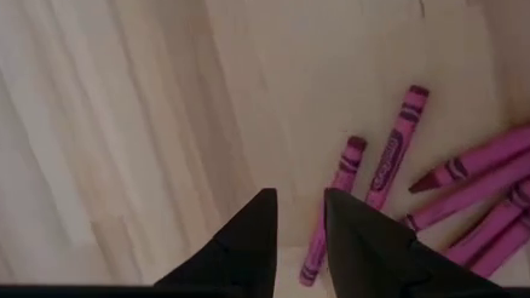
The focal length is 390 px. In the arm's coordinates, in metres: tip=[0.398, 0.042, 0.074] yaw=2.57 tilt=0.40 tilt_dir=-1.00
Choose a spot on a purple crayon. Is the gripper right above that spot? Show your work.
Purple crayon: at (351, 155)
Going straight down, the gripper lands at: (352, 156)
Error right in the picture ≈ 0.000 m
Error up in the picture ≈ 0.000 m
Picture right, in the arm's axes = (cos(yaw), sin(yaw)) = (cos(2.57), sin(2.57)) = (-0.841, 0.541)
Picture up, in the arm's axes = (-sin(yaw), cos(yaw)) = (-0.541, -0.841)
Move = error right × picture right + error up × picture up = 0.000 × (-0.841, 0.541) + 0.000 × (-0.541, -0.841) = (0.000, 0.000) m
New position = tip + move = (0.398, 0.042) + (0.000, 0.000) = (0.398, 0.042) m
Distance to move = √(0.000² + 0.000²) = 0.000 m
Lined up (within 0.02 m)? 0.000 < 0.02, so yes
